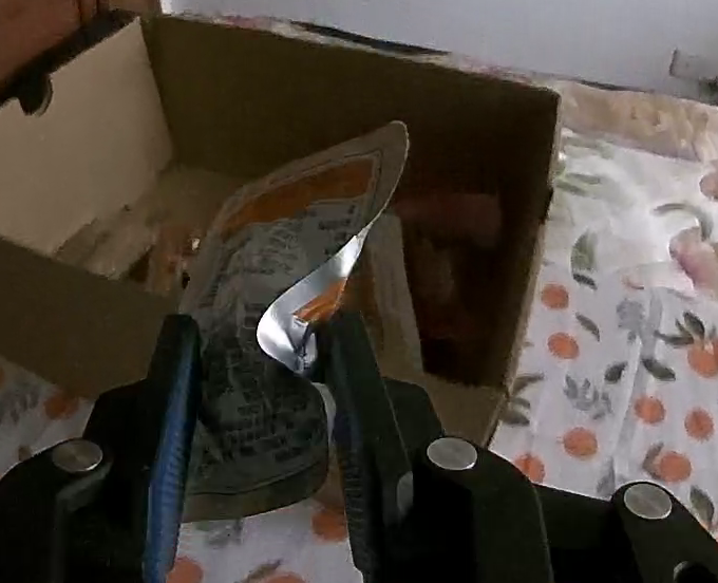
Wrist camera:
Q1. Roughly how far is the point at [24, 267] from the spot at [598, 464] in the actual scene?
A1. 308 millimetres

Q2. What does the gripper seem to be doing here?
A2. It seems to be moving a packet into or out of a cardboard box.

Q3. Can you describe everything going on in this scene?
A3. A black gripper with blue along its jaws holds a crinkled foil packet with grey and orange printing. Behind it is an open brown cardboard box with a few items inside. The box rests on white fabric printed with orange dots and grey-green leaves.

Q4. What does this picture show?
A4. A two-jawed gripper holds a shiny-edged packet at an open cardboard box on a patterned cloth.

